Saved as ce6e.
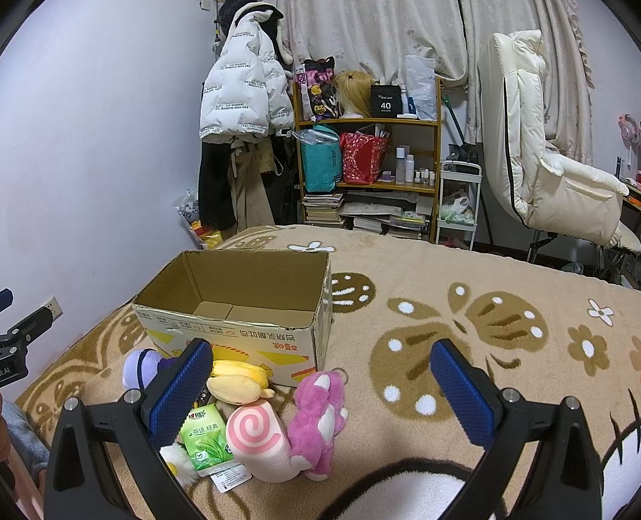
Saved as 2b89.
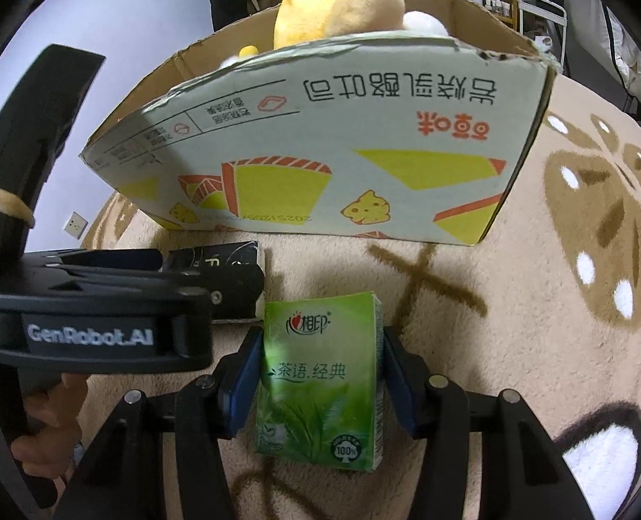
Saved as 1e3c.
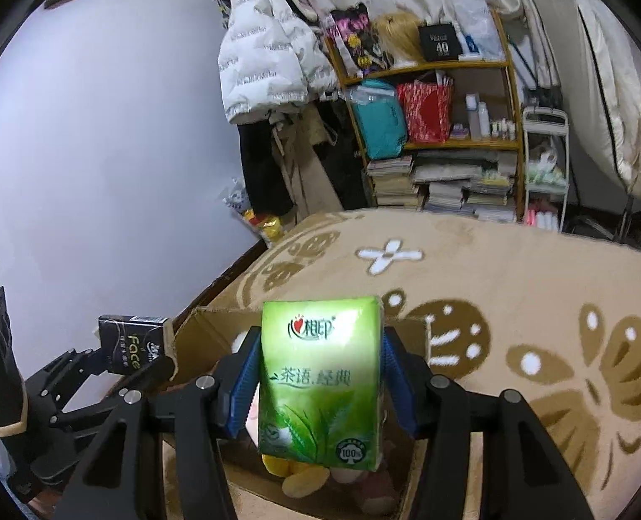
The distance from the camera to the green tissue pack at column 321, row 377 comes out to 9.0 centimetres.
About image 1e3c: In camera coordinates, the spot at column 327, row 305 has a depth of 10.2 centimetres.
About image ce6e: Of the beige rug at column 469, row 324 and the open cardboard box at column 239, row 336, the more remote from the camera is the beige rug.
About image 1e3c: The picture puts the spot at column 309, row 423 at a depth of 8.5 centimetres.
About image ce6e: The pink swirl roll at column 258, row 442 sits 17.3 centimetres from the camera.
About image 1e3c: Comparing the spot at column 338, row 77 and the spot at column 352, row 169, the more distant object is the spot at column 352, row 169.
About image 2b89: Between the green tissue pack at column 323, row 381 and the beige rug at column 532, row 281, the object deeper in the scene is the beige rug.
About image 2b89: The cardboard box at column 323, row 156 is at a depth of 9.2 centimetres.
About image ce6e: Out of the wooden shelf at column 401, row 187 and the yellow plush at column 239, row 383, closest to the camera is the yellow plush.
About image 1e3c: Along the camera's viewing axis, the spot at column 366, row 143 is 98.4 centimetres out.
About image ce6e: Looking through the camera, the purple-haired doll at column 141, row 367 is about 23.0 centimetres away.
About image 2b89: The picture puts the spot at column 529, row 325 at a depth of 10.0 centimetres.
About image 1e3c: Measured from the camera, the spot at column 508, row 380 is 19.1 centimetres away.
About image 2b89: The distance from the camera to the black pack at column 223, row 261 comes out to 14.1 centimetres.
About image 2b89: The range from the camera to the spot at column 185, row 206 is 15.1 centimetres.
